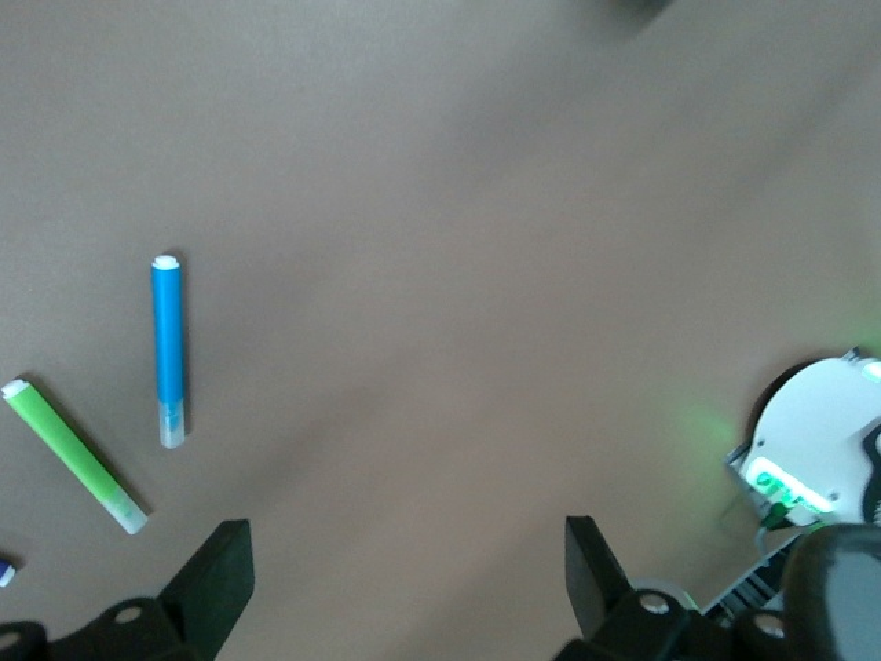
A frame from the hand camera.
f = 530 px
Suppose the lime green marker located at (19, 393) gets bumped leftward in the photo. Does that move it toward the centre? no
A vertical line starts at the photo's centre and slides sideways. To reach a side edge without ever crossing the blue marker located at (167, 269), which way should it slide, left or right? right
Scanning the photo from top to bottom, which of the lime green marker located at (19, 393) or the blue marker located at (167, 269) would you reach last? the lime green marker
